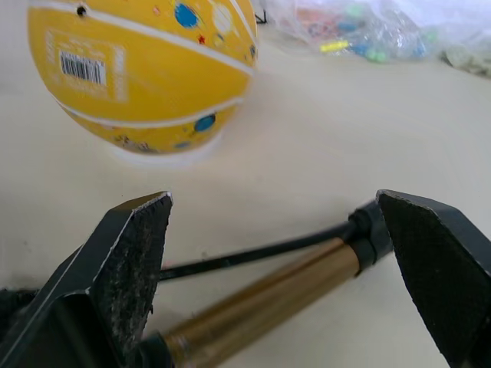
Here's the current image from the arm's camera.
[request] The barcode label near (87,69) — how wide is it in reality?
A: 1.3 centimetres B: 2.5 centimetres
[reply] A
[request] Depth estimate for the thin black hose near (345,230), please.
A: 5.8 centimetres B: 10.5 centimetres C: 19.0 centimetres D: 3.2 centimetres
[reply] C
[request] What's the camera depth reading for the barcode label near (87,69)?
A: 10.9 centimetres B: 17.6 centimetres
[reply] B
